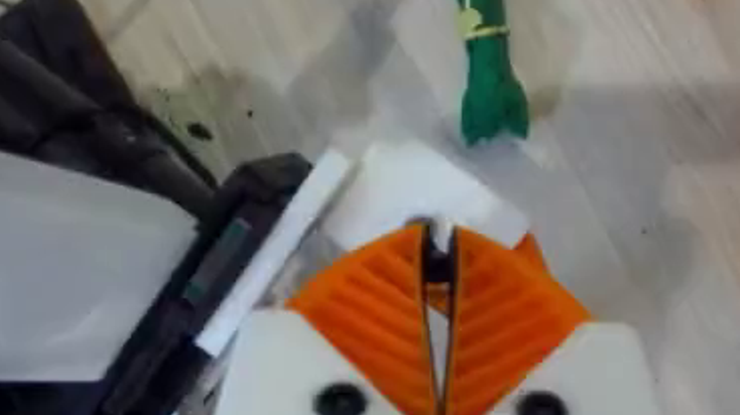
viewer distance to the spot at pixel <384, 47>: 39.3 cm
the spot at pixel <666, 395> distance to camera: 37.9 cm
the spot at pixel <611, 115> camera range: 36.9 cm
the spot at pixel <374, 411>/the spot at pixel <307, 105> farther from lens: the spot at pixel <307, 105>
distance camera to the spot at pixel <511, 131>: 37.2 cm
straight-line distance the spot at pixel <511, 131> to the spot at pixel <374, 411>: 25.7 cm
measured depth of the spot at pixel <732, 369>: 36.9 cm
